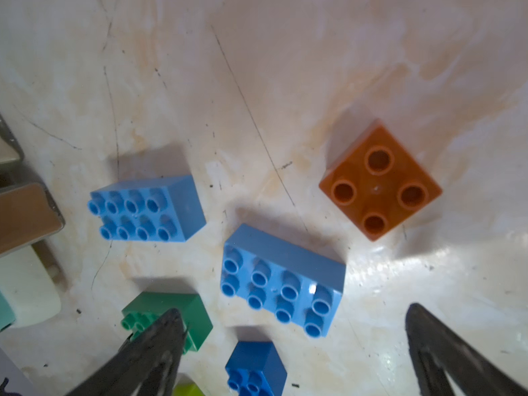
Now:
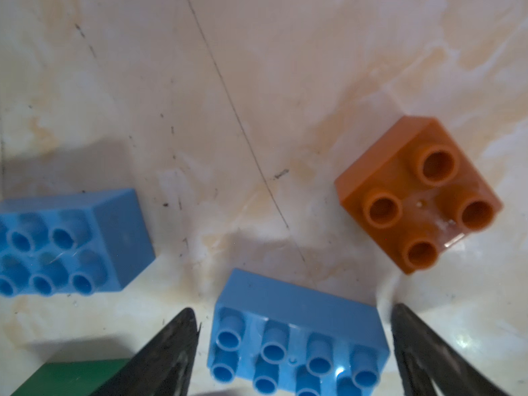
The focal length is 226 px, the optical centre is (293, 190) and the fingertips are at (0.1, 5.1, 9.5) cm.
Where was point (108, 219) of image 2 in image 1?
[176, 194]
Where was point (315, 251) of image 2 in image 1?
[315, 223]
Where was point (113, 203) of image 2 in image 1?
[179, 184]
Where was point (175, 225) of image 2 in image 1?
[218, 201]
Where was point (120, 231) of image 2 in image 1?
[184, 203]
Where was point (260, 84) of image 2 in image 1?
[269, 100]
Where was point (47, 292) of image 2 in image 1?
[145, 239]
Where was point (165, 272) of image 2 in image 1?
[213, 234]
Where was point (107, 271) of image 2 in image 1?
[176, 228]
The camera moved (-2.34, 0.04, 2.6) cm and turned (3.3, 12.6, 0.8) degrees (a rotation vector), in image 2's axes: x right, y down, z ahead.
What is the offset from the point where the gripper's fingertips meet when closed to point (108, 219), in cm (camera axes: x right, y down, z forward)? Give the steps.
Match in image 1: (176, 194)
Lens distortion: small
Corrected for the turn = (176, 194) rotated by (-3.3, -12.6, -0.8) degrees = (103, 211)
Parallax in y = 211 − 219 = -8 px, too small to triangulate
Depth by eye ≈ 8.0 cm
Right of the camera = (x − centre x) × depth / focal length = (108 − 293) × 8.0 / 226 = -6.5 cm
Down from the camera = (y − centre y) × depth / focal length = (219 − 190) × 8.0 / 226 = 1.0 cm
Offset = (right, down, depth) − fingertips = (-6.5, 1.0, 8.0) − (0.1, 5.1, 9.5) = (-6.6, -4.1, -1.5) cm
Between the fingers? no
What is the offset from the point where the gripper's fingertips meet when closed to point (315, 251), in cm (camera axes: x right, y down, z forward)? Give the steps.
Match in image 1: (315, 223)
Lens distortion: small
Corrected for the turn = (315, 223) rotated by (-3.3, -12.6, -0.8) degrees = (266, 237)
Parallax in x = 266 − 315 = -49 px
Pixels from centre = 266 − 293 = -27 px
Depth = (focal length × move right − pixels from centre × move ahead) / parallax = (226 × (-2.34) − (-27) × 2.6) / (-49) = (-528.84 − (-70.2)) / (-49) = -458.64 / (-49) = 9.4 cm
Right of the camera = (x − centre x) × depth / focal length = (315 − 293) × 9.4 / 226 = 0.9 cm
Down from the camera = (y − centre y) × depth / focal length = (251 − 190) × 9.4 / 226 = 2.5 cm
Offset = (right, down, depth) − fingertips = (0.9, 2.5, 9.4) − (0.1, 5.1, 9.5) = (0.8, -2.6, -0.1) cm
Between the fingers? no
